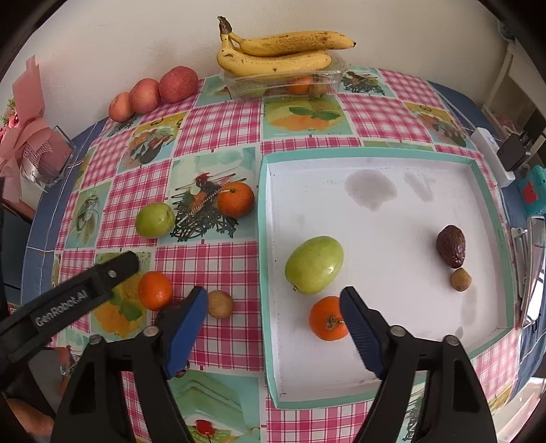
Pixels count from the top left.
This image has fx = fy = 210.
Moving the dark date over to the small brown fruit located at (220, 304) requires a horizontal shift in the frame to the left.
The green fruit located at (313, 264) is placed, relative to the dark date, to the left in this shot.
